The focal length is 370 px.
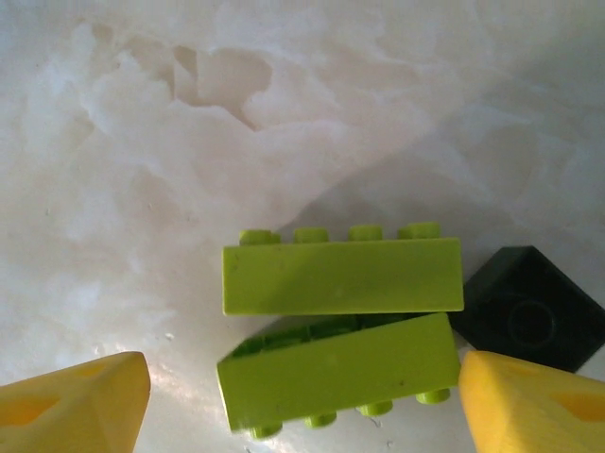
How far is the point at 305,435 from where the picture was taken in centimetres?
12.8

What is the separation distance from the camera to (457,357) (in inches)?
3.78

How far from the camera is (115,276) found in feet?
0.454

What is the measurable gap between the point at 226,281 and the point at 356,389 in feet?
0.148

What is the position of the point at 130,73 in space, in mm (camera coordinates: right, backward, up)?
(-67, -143, 61)

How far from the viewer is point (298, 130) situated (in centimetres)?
13.5

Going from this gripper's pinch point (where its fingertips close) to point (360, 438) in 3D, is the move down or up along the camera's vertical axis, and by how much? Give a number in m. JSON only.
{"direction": "down", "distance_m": 0.036}

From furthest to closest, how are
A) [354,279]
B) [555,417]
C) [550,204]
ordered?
[550,204], [354,279], [555,417]

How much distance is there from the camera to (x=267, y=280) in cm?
10.0

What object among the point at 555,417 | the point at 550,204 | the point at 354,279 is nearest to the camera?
the point at 555,417

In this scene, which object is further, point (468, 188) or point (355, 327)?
point (468, 188)

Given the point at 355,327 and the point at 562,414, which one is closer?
the point at 562,414

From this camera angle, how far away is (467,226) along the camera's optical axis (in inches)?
4.98

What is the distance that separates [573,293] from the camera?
0.328 ft

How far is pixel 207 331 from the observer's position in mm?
134

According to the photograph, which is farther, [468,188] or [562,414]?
[468,188]

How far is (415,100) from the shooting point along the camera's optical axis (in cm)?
13.1

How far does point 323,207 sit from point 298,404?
6.5 cm

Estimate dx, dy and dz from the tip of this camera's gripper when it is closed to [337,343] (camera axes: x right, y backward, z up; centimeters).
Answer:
(0.9, -0.6, 0.5)

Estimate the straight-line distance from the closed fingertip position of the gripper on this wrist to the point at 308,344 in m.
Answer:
0.008

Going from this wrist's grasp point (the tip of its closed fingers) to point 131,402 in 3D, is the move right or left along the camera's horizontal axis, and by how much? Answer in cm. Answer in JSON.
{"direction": "left", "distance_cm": 4.0}

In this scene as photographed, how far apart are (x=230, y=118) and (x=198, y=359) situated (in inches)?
3.49

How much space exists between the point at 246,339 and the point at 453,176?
0.303 feet

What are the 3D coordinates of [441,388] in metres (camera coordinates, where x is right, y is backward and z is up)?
(0.036, -0.096, -0.041)

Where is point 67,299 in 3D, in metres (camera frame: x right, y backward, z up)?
(-0.089, -0.140, -0.026)

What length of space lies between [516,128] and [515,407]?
0.094 metres

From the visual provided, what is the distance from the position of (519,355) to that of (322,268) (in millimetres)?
60
